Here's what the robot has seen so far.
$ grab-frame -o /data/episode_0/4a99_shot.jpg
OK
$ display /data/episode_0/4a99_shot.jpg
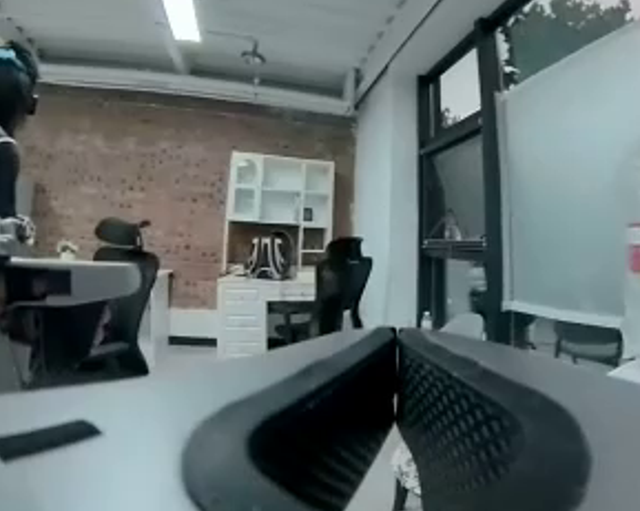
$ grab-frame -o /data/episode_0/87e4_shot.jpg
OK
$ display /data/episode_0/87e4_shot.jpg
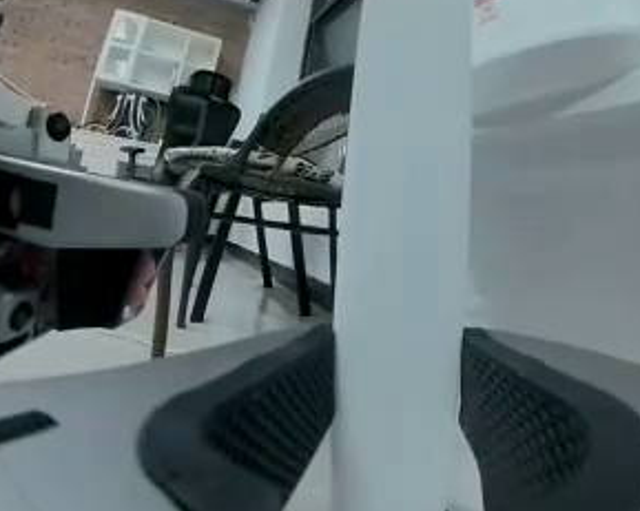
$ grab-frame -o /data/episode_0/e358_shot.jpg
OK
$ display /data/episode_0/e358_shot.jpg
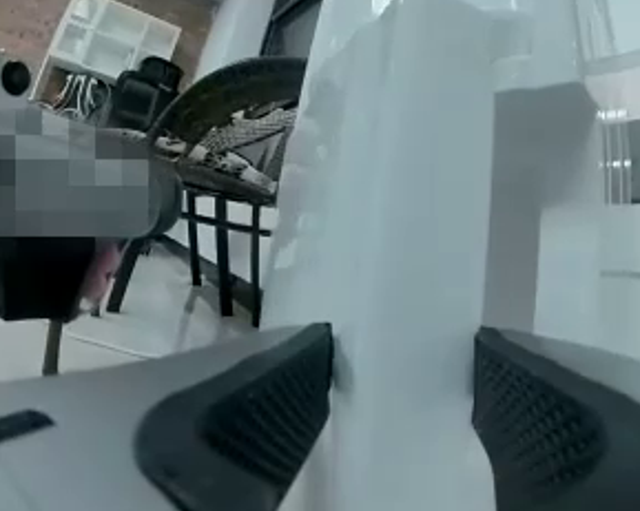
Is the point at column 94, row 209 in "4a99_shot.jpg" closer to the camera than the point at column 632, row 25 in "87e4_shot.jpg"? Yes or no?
No

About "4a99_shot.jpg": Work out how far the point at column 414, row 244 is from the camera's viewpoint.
8.5 feet

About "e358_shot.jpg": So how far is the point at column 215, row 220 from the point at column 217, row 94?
1.8 feet

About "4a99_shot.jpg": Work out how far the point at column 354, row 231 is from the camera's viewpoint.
11.2 feet

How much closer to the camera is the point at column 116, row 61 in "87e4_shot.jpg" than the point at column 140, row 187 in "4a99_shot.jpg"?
2.8 feet

